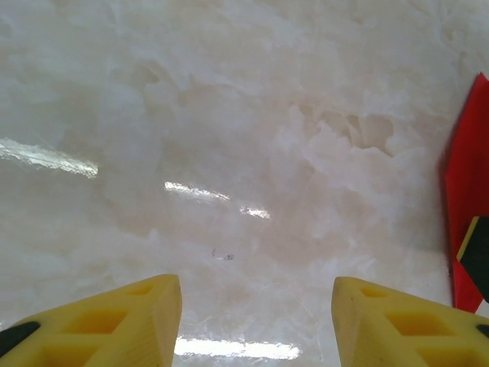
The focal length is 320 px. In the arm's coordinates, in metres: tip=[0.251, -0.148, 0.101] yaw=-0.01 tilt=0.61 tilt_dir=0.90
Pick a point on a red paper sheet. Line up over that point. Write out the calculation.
Red paper sheet: at (483, 171)
Where the gripper would land: (191, 237)
Error right in the picture ≈ 0.216 m
Error up in the picture ≈ 0.040 m
Picture right, in the arm's axes = (cos(yaw), sin(yaw)) = (cos(-0.01), sin(-0.01)) = (1.000, -0.010)
Picture up, in the arm's axes = (-sin(yaw), cos(yaw)) = (0.010, 1.000)
Move = error right * picture right + error up * picture up = 0.216 * (1.000, -0.010) + 0.040 * (0.010, 1.000) = (0.216, 0.038) m
Target = tip + move = (0.251, -0.148) + (0.216, 0.038) = (0.467, -0.110) m
Length of the move = sqrt(0.216^2 + 0.038^2) = 0.219 m
Lined up before the move (within 0.02 m)? 0.219 >= 0.02, so no
